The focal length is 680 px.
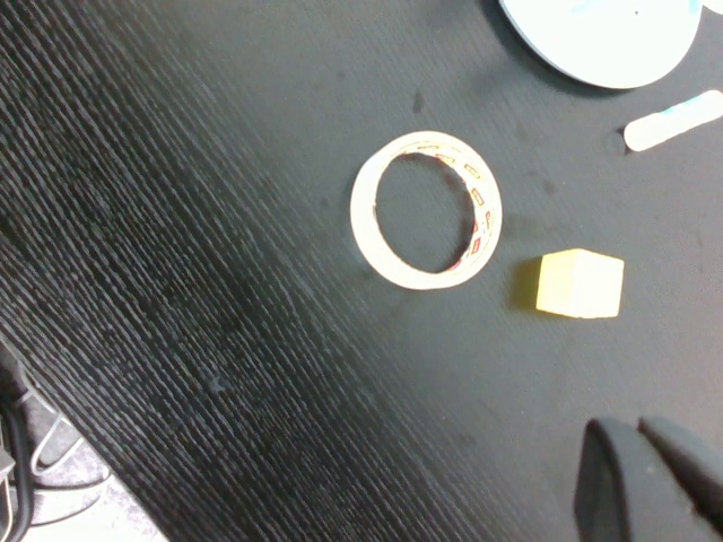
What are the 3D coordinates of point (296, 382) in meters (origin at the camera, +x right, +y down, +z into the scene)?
(-0.034, 0.063, 0.411)

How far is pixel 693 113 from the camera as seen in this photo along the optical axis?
539 millimetres

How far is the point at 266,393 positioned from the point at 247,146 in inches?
5.85

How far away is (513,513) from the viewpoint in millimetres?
465

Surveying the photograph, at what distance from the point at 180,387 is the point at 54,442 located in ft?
2.94

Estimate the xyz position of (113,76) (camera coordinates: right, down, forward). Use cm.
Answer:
(-13.4, -11.4, 38.5)

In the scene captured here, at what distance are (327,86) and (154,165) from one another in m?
0.12

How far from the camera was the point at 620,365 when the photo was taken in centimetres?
51.0

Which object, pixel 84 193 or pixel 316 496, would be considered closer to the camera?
pixel 84 193

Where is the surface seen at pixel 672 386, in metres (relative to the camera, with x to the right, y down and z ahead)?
(0.246, 0.083, 0.529)

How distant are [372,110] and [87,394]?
24.4cm

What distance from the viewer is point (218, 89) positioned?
0.41 meters

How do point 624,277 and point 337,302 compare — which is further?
point 624,277

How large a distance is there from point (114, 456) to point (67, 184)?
0.15m

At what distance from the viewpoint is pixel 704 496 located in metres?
0.09

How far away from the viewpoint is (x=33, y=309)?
359 mm

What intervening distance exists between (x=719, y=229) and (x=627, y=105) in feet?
0.43

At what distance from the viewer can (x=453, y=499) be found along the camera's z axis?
0.45 m

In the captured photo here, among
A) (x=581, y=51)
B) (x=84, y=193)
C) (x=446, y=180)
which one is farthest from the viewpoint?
(x=581, y=51)

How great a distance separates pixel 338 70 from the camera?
43.8 centimetres

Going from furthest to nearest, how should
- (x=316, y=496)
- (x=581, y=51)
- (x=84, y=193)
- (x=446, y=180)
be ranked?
(x=581, y=51), (x=446, y=180), (x=316, y=496), (x=84, y=193)

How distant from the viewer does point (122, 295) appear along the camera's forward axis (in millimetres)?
377

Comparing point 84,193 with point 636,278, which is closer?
point 84,193
